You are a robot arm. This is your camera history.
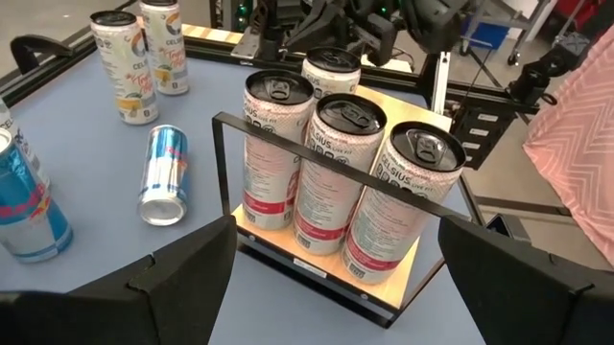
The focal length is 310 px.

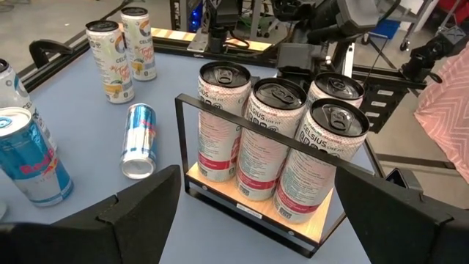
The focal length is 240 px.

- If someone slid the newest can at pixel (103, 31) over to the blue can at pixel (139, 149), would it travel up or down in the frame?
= down
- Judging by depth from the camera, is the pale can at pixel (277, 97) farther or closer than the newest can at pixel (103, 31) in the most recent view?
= closer
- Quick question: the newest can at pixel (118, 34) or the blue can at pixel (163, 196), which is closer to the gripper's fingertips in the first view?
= blue can
